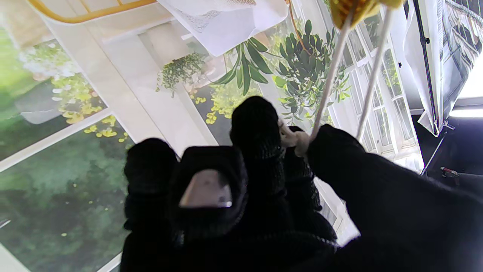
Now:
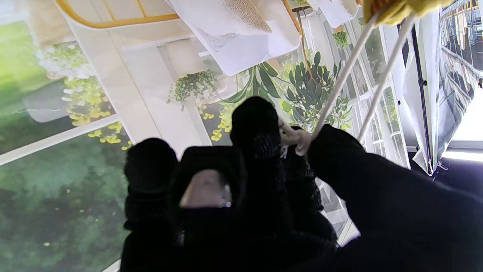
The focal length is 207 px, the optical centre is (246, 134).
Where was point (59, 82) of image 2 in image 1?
[46, 83]
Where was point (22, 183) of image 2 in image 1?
[30, 182]
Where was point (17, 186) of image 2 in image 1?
[26, 185]
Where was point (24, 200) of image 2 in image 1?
[36, 197]
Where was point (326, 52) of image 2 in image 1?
[317, 19]
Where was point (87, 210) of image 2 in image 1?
[95, 201]
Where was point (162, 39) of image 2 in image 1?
[142, 27]
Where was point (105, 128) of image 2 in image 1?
[100, 123]
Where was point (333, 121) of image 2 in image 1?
[330, 91]
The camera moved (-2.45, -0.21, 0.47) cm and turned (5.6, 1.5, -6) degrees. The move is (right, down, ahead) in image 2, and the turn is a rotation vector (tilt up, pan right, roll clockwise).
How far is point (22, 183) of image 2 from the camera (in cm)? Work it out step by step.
Match in image 1: (30, 182)
Lens distortion: too large to triangulate
Estimated depth ≈ 27.7 cm
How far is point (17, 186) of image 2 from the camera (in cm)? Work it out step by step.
Match in image 1: (26, 185)
Lens distortion: too large to triangulate
Estimated depth ≈ 27.4 cm
